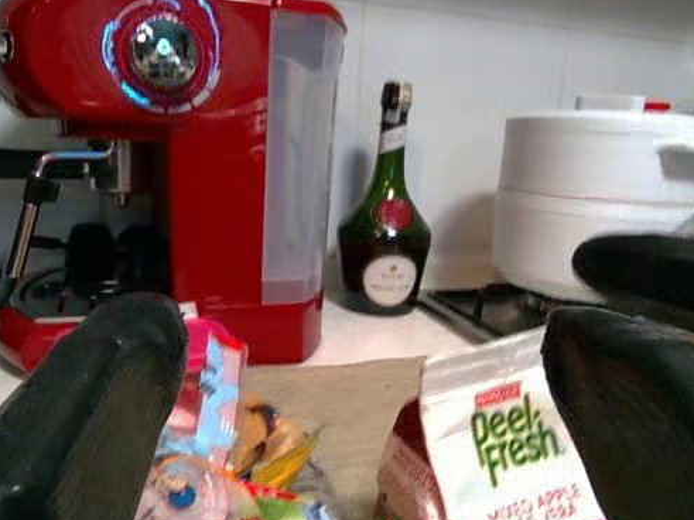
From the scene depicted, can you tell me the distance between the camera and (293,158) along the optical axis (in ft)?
1.414

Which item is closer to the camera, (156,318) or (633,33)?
(156,318)

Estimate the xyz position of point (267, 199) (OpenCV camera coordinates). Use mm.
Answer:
(-59, -44, 426)

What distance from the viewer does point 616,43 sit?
81.2 centimetres

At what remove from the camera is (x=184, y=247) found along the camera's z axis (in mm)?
415

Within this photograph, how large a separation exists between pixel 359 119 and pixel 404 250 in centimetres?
17.3

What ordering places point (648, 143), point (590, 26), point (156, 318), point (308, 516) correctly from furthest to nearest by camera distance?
point (590, 26) > point (648, 143) > point (308, 516) > point (156, 318)

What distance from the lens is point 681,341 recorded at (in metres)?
0.076

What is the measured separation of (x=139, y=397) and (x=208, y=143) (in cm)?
34.9

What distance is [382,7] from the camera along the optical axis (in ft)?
2.133

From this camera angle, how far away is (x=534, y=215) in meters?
0.551

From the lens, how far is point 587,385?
0.089 metres

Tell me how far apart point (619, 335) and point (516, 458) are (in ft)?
0.403

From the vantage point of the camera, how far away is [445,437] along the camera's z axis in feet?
0.606

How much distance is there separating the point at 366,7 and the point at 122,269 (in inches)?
15.55

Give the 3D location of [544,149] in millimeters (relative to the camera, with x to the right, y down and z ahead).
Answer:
(181, -101, 540)

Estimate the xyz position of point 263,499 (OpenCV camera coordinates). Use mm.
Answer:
(-26, 75, 178)

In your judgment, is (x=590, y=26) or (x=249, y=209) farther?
(x=590, y=26)

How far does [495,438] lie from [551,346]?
0.329 feet

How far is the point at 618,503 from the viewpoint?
0.083m

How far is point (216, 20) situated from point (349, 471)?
0.299 m

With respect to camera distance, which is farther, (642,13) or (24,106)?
(642,13)

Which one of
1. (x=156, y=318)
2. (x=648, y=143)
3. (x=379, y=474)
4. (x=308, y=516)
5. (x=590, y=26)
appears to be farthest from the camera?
(x=590, y=26)
